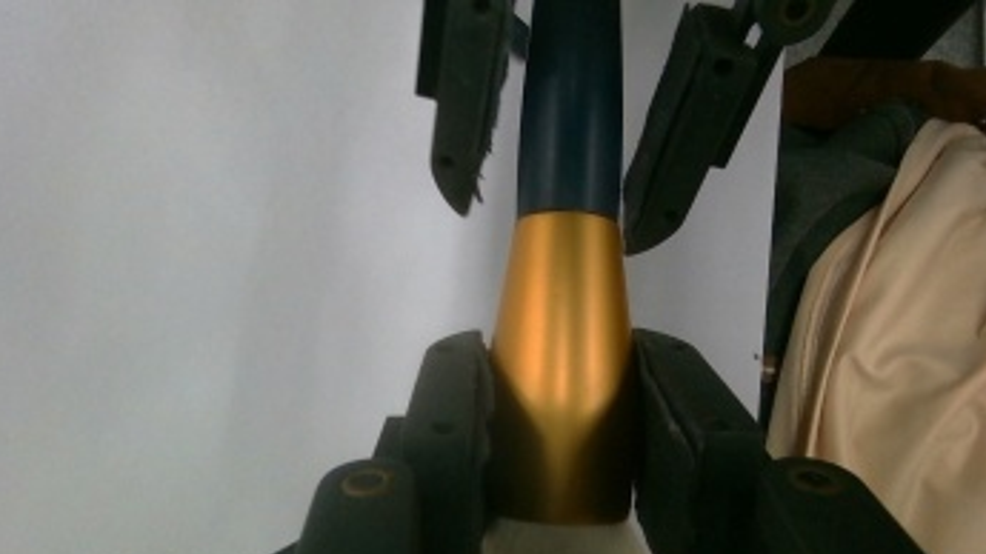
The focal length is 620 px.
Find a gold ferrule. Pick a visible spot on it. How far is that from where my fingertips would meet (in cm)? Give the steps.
Where the fingertips would meet: at (551, 383), depth: about 11.4 cm
Gold ferrule: at (561, 335), depth: about 7.9 cm
Ahead = object depth - fingertip depth = 7.9 - 11.4 = -3.5 cm
Right of the fingertips: about -0.2 cm
Down from the fingertips: about -0.8 cm
Total distance = sqrt(ahead^2 + right^2 + down^2) = sqrt((-3.5)^2 + (-0.2)^2 + (-0.8)^2) = 3.6 cm
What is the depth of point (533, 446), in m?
0.08
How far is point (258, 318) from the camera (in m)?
0.18
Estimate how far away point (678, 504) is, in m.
0.07
